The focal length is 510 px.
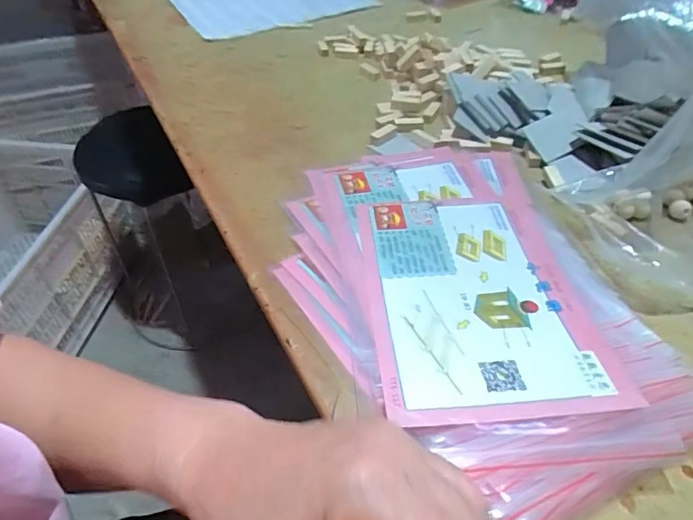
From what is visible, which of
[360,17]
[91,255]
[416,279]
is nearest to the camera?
[416,279]

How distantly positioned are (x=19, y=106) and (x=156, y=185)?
116.5 cm

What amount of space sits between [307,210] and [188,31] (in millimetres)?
465

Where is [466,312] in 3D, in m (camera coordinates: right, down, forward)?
(0.081, 0.035, 0.341)

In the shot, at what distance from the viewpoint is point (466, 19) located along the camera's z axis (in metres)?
0.818

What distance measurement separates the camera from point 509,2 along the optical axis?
793 millimetres

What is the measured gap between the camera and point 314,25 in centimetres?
80.5

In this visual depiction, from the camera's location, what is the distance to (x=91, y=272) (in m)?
1.324

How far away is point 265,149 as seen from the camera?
0.513 metres

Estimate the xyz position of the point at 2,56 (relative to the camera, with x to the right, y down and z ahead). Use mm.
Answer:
(-1404, -831, 2069)

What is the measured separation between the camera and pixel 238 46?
69.7 centimetres

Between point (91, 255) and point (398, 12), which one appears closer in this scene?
point (398, 12)

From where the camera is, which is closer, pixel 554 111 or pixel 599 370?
pixel 599 370

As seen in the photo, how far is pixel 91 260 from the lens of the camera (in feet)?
4.319

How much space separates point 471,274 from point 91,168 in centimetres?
88.8

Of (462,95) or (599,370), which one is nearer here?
(599,370)

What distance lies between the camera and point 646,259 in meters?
0.382

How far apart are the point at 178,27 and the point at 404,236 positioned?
560 mm

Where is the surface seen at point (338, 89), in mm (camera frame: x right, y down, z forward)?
(-9, -205, 610)

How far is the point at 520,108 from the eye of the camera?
496mm

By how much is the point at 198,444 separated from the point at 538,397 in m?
0.185

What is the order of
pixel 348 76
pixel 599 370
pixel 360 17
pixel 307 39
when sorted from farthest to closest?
pixel 360 17, pixel 307 39, pixel 348 76, pixel 599 370

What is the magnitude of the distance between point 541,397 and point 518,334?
0.161ft
